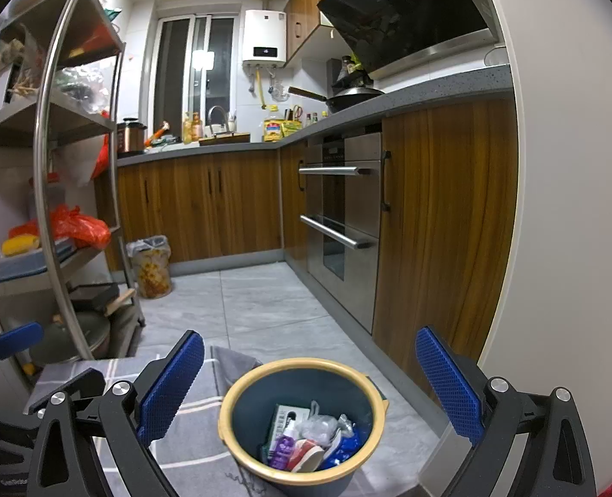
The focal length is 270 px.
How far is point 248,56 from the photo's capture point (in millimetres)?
1668

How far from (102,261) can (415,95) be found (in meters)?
1.781

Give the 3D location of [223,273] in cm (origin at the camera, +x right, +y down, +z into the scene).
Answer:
(-52.3, 15.5, 162.8)

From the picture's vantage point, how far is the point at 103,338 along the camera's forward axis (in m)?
0.566

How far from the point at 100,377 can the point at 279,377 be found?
0.397 metres

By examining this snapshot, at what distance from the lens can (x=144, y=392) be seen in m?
0.064

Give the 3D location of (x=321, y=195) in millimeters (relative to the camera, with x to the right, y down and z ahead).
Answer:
(62, -209, 1035)

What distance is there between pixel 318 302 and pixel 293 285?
0.246 metres

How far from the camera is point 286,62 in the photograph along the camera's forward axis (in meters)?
1.793

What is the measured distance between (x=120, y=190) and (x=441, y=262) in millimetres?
1673

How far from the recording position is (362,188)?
2.423 feet

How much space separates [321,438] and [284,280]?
113.3 cm

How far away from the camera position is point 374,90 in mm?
1054

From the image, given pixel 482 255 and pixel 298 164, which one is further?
pixel 298 164

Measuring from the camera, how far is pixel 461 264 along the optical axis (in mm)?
434

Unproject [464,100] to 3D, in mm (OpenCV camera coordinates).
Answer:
(276, -264, 349)

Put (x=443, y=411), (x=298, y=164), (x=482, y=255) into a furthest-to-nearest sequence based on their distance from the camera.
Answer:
1. (x=298, y=164)
2. (x=443, y=411)
3. (x=482, y=255)

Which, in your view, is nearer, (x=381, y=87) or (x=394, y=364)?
(x=394, y=364)

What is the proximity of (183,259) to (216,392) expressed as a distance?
130.6 centimetres

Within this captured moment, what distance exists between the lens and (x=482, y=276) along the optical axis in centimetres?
38.6

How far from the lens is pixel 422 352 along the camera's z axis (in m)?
0.099

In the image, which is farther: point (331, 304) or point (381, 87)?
point (381, 87)

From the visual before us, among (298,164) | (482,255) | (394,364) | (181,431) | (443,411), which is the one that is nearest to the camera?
(181,431)
